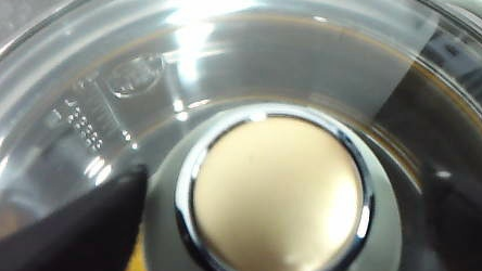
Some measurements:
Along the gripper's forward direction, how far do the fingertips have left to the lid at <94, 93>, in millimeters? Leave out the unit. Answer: 75
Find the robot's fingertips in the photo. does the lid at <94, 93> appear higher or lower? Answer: higher
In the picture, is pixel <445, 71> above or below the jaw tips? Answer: above
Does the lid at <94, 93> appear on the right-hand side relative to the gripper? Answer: no
